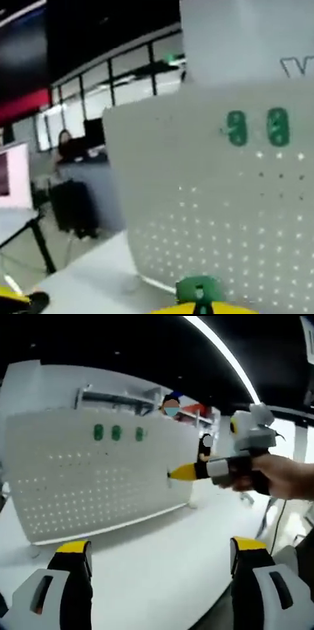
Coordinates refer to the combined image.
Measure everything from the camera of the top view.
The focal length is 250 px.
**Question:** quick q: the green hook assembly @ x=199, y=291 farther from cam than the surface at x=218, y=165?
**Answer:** Nope

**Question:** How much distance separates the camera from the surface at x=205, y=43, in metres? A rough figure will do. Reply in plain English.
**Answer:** The surface at x=205, y=43 appears at a camera distance of 2.63 m.

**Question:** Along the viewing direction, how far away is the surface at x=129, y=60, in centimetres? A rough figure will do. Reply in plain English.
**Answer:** Measured from the camera, the surface at x=129, y=60 is 432 cm away.

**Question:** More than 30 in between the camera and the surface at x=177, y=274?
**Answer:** Nope

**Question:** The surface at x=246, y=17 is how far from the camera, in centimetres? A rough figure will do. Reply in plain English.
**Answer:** The camera is separated from the surface at x=246, y=17 by 236 cm.

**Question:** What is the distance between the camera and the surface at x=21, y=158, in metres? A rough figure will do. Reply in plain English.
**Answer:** The surface at x=21, y=158 has a depth from the camera of 0.75 m.

